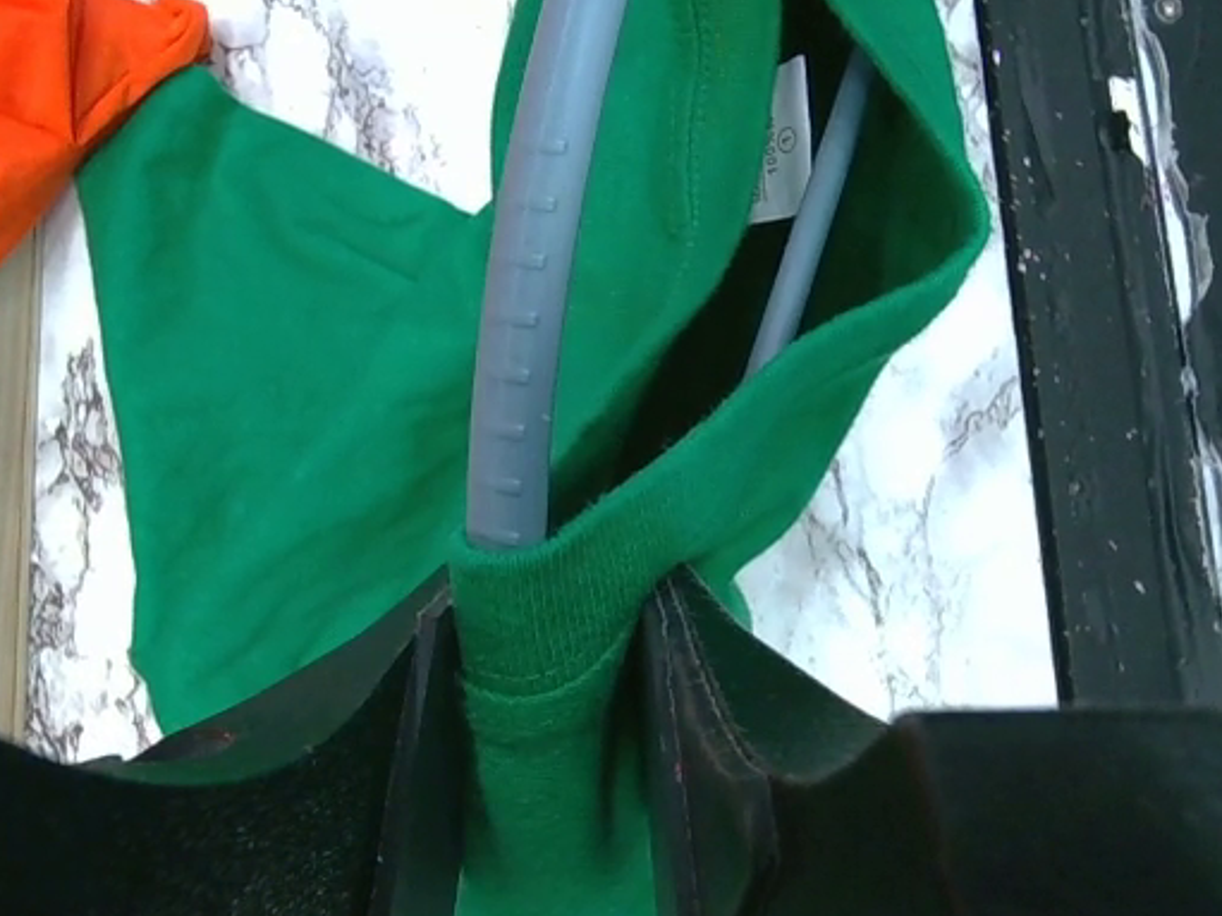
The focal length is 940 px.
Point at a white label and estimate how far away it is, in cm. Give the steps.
Location: (787, 147)
Edges: (776, 218), (804, 60)
Size in pixels = √((804 − 776)² + (218 − 60)²) = 160 px
Actual size ≈ 3.1 cm
Depth = focal length × actual size ÷ size in pixels = 940 × 3.1 ÷ 160 = 18.2 cm
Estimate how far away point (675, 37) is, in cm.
16.8
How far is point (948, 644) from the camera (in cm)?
36.1
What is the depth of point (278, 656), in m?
0.343
